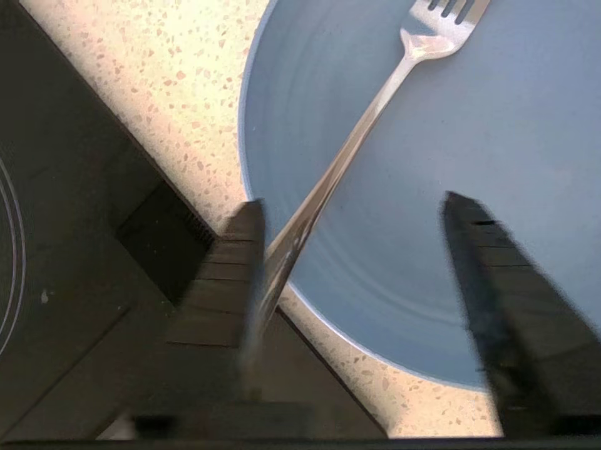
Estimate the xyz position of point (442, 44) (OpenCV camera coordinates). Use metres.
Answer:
(0.056, -0.072, 0.159)

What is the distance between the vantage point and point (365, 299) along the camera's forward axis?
0.168m

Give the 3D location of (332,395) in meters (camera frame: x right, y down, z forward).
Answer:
(0.015, 0.081, 0.191)

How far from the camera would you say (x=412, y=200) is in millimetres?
172

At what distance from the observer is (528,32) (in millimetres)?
155

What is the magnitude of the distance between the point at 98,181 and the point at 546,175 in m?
0.206

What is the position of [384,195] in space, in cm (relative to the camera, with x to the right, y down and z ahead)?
(3.6, -1.2, 17.3)

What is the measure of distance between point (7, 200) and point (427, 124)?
0.698 ft

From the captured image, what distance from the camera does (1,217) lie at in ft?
0.712

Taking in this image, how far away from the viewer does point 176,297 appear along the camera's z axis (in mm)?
205

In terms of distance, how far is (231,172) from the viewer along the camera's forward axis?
0.194 metres

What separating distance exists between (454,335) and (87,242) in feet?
0.596

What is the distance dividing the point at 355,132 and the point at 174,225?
101 mm

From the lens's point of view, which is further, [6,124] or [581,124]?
[6,124]

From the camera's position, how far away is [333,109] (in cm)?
17.0

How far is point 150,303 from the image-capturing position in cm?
20.7

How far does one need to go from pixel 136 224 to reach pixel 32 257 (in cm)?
6.2

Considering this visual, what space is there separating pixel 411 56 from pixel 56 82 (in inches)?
6.82

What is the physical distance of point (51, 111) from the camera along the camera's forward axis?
0.686 ft
